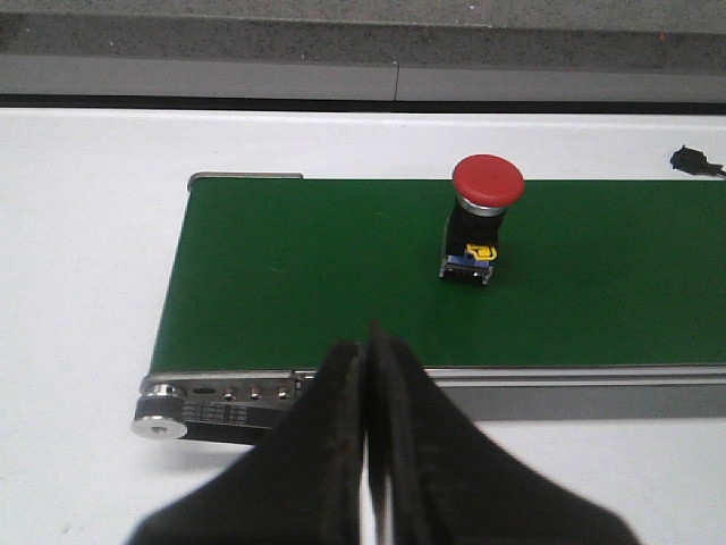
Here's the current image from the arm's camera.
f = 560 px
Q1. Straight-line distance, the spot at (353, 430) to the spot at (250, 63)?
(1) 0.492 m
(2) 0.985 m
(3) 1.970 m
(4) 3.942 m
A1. (1) 0.492 m

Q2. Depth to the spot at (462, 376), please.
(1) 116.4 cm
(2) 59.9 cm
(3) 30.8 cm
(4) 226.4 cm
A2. (3) 30.8 cm

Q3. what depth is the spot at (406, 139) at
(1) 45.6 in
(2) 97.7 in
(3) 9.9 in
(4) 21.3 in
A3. (4) 21.3 in

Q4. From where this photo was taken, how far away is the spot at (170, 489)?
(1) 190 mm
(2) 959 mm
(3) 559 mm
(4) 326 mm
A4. (4) 326 mm

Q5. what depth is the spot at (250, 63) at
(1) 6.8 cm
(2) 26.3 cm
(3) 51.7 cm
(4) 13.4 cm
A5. (3) 51.7 cm

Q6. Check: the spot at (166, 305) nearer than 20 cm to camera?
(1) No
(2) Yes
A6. (1) No

